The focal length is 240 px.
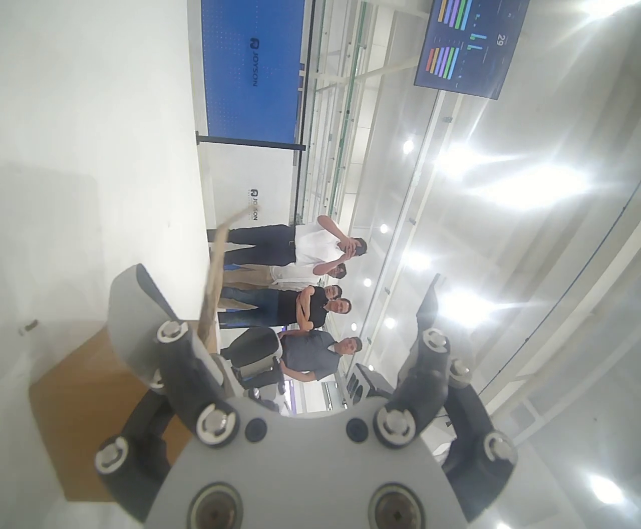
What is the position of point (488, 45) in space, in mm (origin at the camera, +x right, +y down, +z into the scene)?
(1666, -2059, 2041)

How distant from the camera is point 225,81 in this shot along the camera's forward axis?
234.7 centimetres

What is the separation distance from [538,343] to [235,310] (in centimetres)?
522.7

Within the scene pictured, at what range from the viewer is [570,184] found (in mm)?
3148

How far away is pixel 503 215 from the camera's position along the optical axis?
378.2cm

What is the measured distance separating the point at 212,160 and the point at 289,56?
132.7 cm

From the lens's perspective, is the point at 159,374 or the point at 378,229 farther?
the point at 378,229

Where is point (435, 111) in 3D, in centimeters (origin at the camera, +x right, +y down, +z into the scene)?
(181.1, -222.5, 339.1)

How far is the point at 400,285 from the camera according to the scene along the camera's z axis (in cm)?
537.2

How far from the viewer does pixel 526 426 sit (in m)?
4.262

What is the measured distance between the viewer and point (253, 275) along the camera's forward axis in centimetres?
271.5

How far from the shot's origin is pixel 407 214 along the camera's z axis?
4.568 meters

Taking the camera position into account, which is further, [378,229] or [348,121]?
[378,229]

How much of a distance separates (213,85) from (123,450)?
3.111 meters

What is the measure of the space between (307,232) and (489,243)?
3.692 meters

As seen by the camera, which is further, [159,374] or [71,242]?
[71,242]

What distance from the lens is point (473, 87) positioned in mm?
2333
